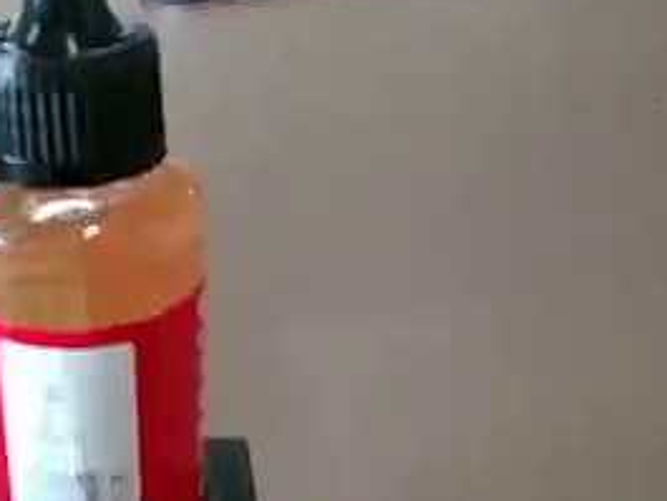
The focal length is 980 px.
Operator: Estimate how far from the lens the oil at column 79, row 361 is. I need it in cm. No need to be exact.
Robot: The depth is 11 cm.
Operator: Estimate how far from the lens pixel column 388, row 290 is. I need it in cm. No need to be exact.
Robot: The depth is 26 cm.
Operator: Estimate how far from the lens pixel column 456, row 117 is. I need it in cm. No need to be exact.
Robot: The depth is 36 cm.
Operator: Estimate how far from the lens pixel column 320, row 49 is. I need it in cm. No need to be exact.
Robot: The depth is 44 cm.
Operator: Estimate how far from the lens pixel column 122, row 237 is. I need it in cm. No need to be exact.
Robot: The depth is 11 cm.
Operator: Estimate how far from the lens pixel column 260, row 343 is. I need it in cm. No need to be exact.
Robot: The depth is 24 cm.
